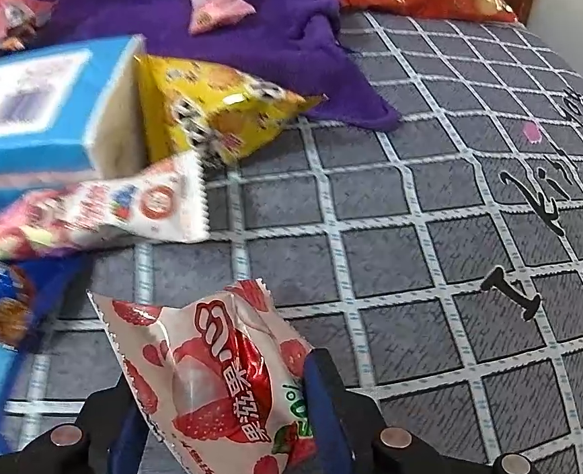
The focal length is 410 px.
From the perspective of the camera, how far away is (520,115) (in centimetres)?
25.4

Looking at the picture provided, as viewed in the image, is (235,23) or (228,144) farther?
(235,23)

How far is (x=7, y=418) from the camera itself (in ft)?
0.41

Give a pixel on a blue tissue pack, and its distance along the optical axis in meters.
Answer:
(9, 118), 0.151 meters

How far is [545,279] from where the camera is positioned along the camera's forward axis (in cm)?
17.3

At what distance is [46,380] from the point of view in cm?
13.8

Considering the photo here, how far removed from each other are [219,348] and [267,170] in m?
0.13

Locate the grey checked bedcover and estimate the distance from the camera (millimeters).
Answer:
(459, 266), 178 millimeters

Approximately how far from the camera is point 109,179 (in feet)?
0.54

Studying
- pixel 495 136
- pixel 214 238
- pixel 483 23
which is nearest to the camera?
pixel 214 238

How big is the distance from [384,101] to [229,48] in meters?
0.12

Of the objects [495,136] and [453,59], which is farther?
[453,59]

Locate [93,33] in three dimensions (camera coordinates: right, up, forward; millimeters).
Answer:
(-172, 188, 312)

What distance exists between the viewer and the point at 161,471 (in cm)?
12.1

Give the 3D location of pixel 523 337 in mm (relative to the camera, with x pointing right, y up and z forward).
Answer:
(102, -41, 155)

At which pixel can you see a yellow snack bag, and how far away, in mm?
[217,111], 179 mm

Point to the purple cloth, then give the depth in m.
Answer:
(278, 17), 0.308 m

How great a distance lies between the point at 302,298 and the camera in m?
0.17

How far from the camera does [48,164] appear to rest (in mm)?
151

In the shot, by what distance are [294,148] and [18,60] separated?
0.549 ft

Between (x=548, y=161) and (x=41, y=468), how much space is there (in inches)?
11.27
